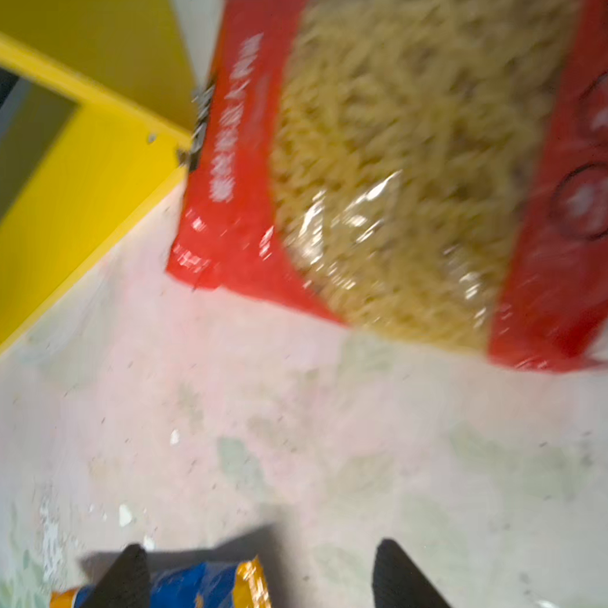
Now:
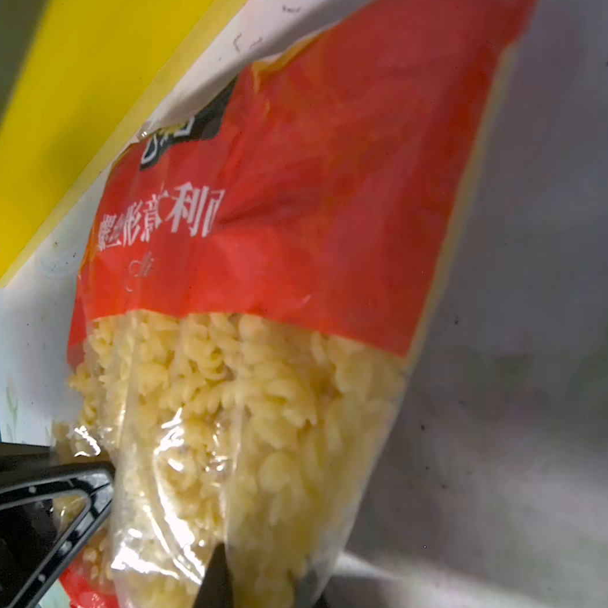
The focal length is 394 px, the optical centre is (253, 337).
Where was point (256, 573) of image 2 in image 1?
moved
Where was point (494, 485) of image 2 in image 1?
[313, 440]
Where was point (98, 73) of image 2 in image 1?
[74, 221]
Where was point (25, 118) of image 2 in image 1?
[9, 246]
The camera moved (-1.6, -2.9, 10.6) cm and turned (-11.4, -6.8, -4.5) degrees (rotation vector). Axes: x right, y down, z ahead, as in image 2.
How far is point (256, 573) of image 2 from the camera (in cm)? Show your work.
Match in image 1: it moved, so can't triangulate
Depth ≈ 7.7 cm
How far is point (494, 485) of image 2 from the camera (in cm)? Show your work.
Match in image 1: (313, 440)
Lens distortion: small, but non-square pixels can throw off triangulation
Depth ≈ 12.1 cm
